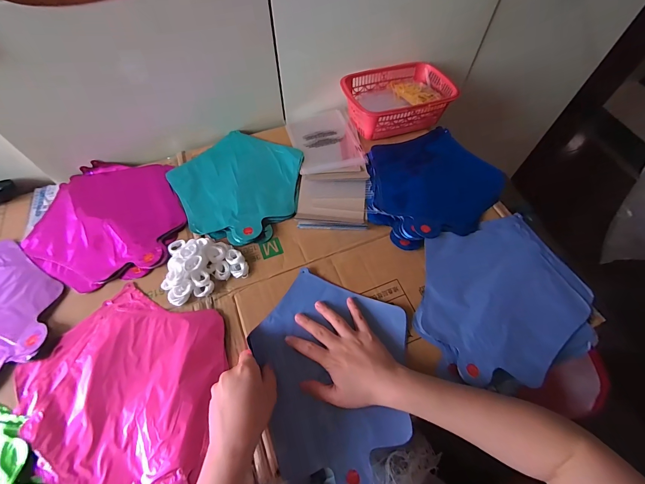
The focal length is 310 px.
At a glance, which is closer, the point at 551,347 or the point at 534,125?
the point at 551,347

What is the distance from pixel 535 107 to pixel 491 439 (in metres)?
1.156

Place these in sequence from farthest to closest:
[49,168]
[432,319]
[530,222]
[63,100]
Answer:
[530,222], [49,168], [63,100], [432,319]

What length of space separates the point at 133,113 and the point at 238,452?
1.866 feet

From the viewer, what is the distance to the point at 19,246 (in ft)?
1.633

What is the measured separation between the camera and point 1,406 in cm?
38.8

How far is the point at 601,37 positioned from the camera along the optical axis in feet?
2.721

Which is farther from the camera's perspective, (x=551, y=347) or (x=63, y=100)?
(x=63, y=100)

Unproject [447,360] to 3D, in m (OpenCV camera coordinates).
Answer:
(0.169, 0.160, 0.412)

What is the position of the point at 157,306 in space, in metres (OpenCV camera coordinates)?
(-0.243, 0.094, 0.449)

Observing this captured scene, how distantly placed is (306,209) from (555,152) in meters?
1.671

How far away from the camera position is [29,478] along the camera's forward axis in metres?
0.346

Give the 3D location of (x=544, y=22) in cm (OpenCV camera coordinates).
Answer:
(66.8, -66.1, 91.8)

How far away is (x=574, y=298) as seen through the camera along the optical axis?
45.8 centimetres

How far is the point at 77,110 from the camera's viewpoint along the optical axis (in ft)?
1.659

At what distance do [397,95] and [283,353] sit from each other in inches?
21.90

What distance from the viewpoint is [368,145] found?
0.623 metres

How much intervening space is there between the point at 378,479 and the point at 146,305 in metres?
0.433

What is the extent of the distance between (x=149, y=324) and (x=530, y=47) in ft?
4.301

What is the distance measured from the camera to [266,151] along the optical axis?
60.5 cm

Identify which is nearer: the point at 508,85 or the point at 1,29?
the point at 1,29

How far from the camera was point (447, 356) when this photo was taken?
41.5 centimetres

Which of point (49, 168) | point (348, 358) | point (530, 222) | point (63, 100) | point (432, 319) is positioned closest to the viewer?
point (348, 358)
